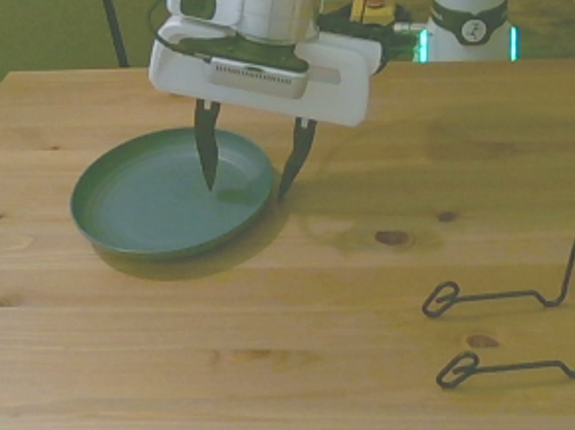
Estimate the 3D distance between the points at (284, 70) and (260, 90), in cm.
2.9
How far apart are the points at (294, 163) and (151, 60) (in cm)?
16.3
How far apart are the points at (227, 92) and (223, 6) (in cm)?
8.8
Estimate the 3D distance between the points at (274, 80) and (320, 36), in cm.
5.7
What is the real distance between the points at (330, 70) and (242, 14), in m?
0.095
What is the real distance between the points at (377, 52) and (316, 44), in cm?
5.7
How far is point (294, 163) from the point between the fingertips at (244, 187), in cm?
6.3
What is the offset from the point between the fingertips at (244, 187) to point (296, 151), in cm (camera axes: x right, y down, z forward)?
5.3, -3.7, -3.3
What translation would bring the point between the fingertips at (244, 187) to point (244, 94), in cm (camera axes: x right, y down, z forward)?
0.9, -9.0, -6.4
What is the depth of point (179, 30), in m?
0.667
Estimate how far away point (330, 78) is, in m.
0.688
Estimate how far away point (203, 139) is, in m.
0.727
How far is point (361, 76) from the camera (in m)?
0.683
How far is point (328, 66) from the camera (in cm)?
68.3
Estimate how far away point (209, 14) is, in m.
0.648
